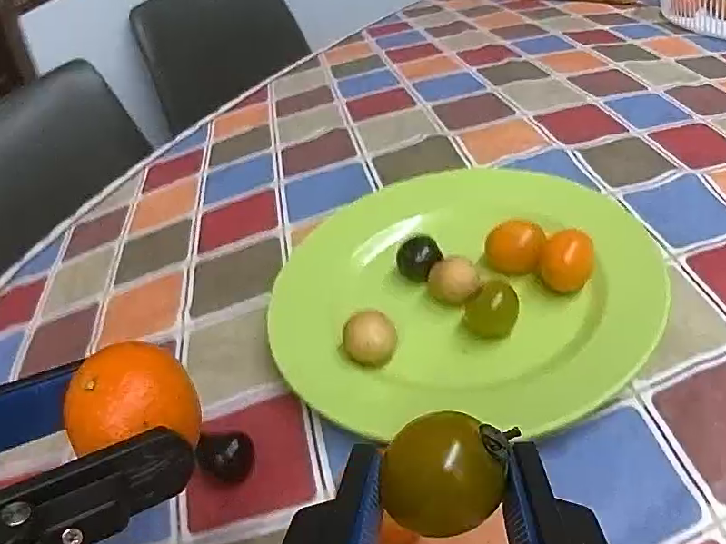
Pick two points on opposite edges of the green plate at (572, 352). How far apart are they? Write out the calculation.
Actual size ~ 21.3 cm
Edges: (270, 307), (669, 300)
Size in pixels = sqrt((669 - 270)**2 + (307 - 300)**2) = 399 px
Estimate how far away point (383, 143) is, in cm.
47.6
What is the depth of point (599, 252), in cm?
31.1
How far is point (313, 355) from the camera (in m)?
0.278
